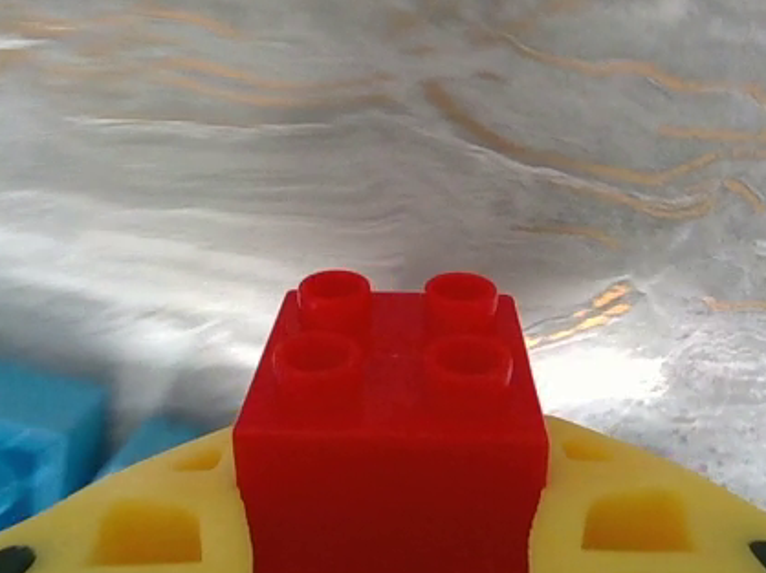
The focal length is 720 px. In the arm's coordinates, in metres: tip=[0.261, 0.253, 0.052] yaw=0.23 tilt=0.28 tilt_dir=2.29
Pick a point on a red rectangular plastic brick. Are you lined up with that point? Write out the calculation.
Red rectangular plastic brick: pixel (389, 432)
Spot straight below the gripper: (386, 465)
Gap right in the image ≈ 0.003 m
Gap up in the image ≈ 0.018 m
Image right, in the arm's axes = (cos(yaw), sin(yaw)) = (cos(0.23), sin(0.23)) = (0.974, 0.228)
Image up, in the arm's axes = (-sin(yaw), cos(yaw)) = (-0.228, 0.974)
Move = gap right × image right + gap up × image up = 0.003 × (0.974, 0.228) + 0.018 × (-0.228, 0.974) = (-0.001, 0.018) m
New position = tip + move = (0.261, 0.253) + (-0.001, 0.018) = (0.260, 0.271) m
Length of the move = √((-0.001)² + 0.018²) = 0.018 m
Lined up (within 0.02 m)? 0.018 < 0.02, so yes
